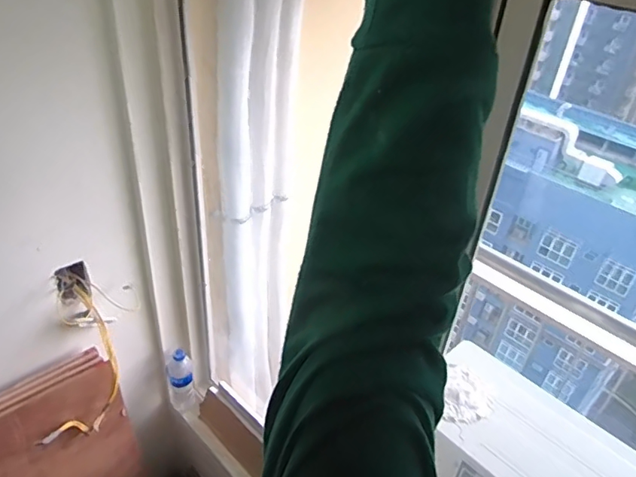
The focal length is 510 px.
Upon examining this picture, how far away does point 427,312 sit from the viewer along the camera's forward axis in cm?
28.1

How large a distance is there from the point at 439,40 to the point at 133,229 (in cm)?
94.1

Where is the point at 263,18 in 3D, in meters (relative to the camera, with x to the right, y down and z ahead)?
(-0.104, -0.421, 0.981)

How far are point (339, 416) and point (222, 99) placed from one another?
90.3 cm

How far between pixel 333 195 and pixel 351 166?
2.2 centimetres

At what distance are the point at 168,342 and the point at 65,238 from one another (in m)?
0.410

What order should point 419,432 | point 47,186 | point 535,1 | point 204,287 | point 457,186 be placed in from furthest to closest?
point 204,287, point 47,186, point 535,1, point 457,186, point 419,432

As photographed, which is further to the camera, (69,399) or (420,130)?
(69,399)

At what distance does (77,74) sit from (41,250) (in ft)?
1.147

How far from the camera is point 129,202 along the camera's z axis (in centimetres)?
104.5

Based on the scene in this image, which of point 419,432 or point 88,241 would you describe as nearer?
point 419,432

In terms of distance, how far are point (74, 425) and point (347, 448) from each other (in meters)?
1.033

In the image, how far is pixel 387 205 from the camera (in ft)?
0.904

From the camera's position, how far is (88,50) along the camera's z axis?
0.874 metres

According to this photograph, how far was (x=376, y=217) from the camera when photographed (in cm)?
28.0

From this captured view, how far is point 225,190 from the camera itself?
1140 mm

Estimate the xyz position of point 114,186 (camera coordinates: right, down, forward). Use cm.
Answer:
(-40.4, -10.4, 101.6)

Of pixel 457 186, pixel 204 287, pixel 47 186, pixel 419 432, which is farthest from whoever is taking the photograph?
pixel 204 287

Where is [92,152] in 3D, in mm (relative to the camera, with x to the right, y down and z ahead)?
(-427, -163, 970)

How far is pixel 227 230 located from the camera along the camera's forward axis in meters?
1.185

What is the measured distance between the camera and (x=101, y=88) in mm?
915

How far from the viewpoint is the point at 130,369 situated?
122.7 cm

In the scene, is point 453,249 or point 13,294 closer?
point 453,249
